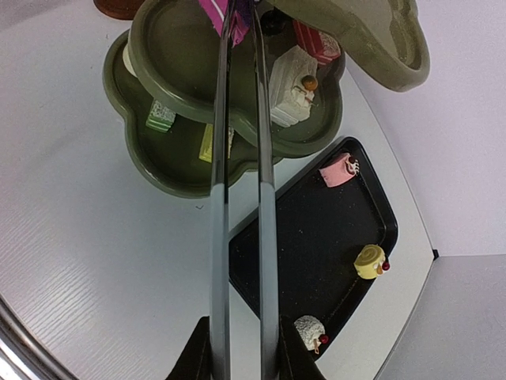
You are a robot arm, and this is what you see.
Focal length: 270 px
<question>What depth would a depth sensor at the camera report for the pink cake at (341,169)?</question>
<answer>I'd say 15.6 inches.</answer>
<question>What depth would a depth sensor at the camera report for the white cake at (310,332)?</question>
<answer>I'd say 13.5 inches.</answer>
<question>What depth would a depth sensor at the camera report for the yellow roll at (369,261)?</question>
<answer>I'd say 16.6 inches.</answer>
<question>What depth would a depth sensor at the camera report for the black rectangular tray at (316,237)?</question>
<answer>I'd say 16.1 inches.</answer>
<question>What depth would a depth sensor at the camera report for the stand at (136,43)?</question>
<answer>I'd say 6.7 inches.</answer>
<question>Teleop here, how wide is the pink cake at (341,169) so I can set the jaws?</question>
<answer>I'd say 1.5 inches.</answer>
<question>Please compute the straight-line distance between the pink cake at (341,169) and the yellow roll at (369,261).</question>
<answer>Looks like 6.6 inches.</answer>
